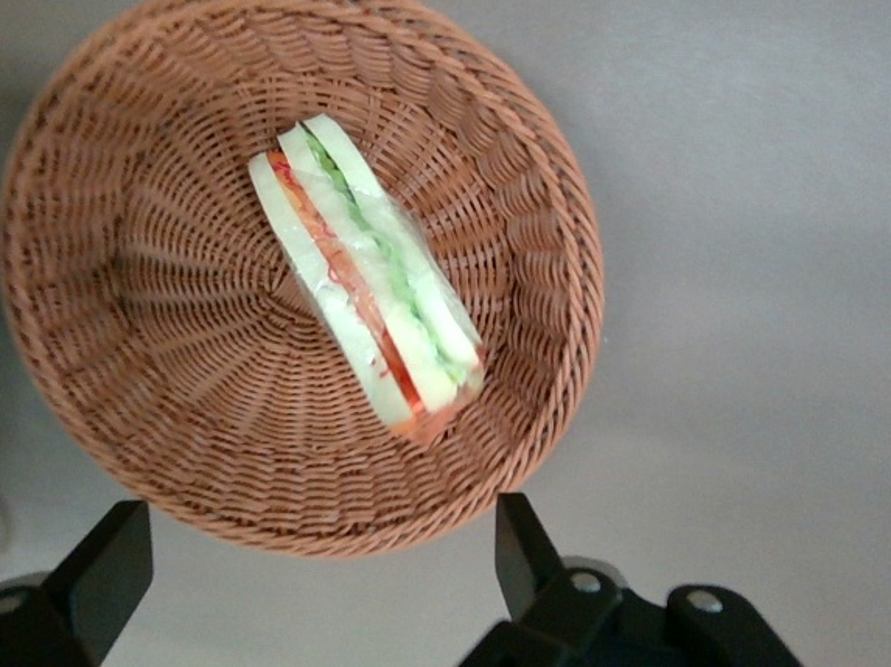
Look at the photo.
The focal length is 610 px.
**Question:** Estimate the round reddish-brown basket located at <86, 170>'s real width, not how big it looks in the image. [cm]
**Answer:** Approximately 28.8cm.

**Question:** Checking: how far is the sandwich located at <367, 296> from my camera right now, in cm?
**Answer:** 26.1cm or so.

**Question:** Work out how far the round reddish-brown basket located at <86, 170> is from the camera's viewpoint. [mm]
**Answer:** It's roughly 299mm from the lens.

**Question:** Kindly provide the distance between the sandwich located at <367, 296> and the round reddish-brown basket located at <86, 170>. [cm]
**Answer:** Straight line: 16.1cm.

